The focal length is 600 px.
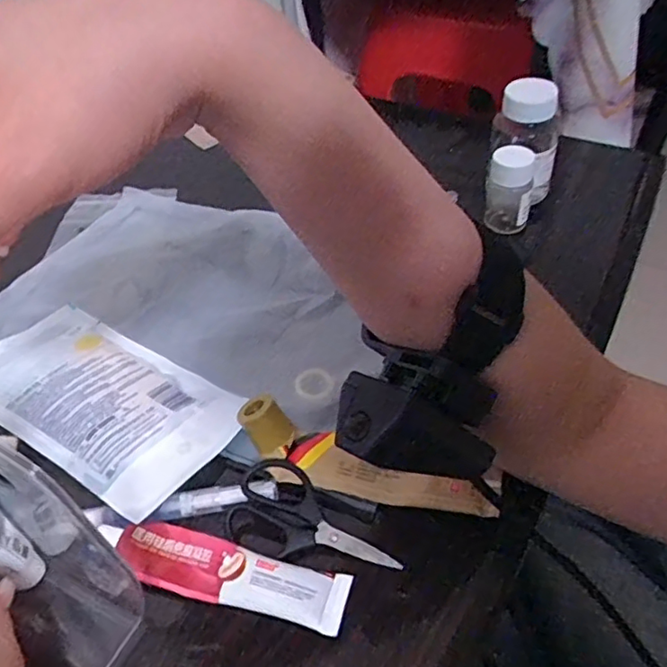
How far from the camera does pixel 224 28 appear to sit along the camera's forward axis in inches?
6.29

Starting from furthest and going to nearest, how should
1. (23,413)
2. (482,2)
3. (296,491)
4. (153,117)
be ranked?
(482,2), (23,413), (296,491), (153,117)

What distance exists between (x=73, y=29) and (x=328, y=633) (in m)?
0.241

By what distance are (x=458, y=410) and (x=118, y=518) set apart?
18.2cm

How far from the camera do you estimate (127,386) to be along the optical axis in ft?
1.189

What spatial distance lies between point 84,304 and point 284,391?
0.547 feet

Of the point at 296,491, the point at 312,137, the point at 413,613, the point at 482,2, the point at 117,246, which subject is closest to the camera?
the point at 312,137

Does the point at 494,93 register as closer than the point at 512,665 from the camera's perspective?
No

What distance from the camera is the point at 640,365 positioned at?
1276 mm

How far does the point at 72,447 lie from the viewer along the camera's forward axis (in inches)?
13.00

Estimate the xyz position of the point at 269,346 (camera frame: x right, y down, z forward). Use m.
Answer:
(-0.042, 0.008, 0.389)

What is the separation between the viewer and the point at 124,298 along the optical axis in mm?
420

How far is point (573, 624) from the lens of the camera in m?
0.539

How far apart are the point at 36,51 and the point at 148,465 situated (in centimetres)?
22.0

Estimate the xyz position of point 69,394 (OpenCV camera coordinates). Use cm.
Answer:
(-15.5, 3.6, 35.5)

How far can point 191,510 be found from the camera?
1.006 feet

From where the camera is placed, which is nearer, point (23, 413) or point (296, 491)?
point (296, 491)

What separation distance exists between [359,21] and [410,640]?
80.1cm

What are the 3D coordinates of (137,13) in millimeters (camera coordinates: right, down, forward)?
(-49, -80, 151)

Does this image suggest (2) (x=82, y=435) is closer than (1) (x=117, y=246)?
Yes

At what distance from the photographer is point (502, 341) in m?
0.235

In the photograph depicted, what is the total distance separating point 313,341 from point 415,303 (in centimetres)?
16.5

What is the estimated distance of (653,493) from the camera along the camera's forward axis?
0.257m
